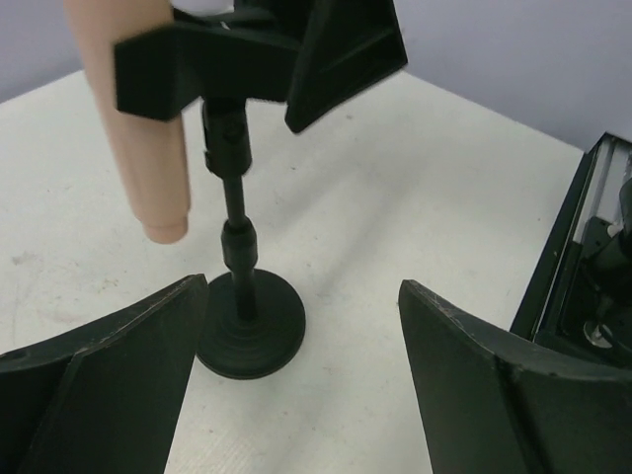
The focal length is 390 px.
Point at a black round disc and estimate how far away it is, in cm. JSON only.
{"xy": [240, 350], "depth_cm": 34.4}
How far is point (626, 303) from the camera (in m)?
0.407
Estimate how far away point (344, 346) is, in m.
0.367
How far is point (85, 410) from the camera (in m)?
0.074
